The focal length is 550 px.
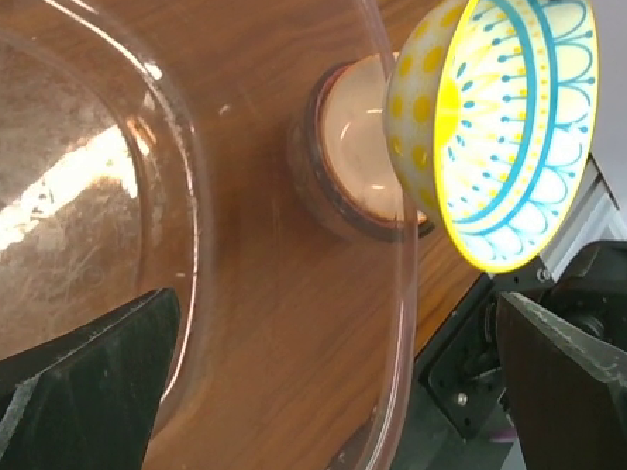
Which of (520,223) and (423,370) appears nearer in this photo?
(520,223)

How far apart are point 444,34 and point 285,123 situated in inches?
9.97

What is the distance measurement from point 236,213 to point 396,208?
159 mm

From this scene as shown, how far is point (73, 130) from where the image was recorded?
328 millimetres

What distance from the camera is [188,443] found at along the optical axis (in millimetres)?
328

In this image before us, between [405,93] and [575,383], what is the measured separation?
11.5 centimetres

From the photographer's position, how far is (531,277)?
20.61 inches

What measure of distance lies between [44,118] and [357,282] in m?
0.232

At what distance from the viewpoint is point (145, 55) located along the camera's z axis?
14.22 inches

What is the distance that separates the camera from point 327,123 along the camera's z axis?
34.3 cm

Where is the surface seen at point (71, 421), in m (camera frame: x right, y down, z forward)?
(-0.042, 0.032, 0.100)

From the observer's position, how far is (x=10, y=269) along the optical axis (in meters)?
0.298

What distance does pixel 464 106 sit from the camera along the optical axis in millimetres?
228

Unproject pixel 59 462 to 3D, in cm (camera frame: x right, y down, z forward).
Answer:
(-4.2, 3.8, 9.7)

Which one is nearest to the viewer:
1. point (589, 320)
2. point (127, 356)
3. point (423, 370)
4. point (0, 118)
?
point (127, 356)

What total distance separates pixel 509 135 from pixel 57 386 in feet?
0.649

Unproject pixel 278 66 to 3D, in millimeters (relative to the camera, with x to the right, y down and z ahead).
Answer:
(-26, -128, 419)

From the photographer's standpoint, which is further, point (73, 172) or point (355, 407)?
point (355, 407)

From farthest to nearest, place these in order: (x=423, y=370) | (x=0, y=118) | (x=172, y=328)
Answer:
(x=423, y=370) > (x=0, y=118) > (x=172, y=328)

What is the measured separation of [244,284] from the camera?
368 mm

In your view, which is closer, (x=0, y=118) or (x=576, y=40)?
(x=576, y=40)

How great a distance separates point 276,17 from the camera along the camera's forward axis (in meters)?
0.428

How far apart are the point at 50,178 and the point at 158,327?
21.4 centimetres
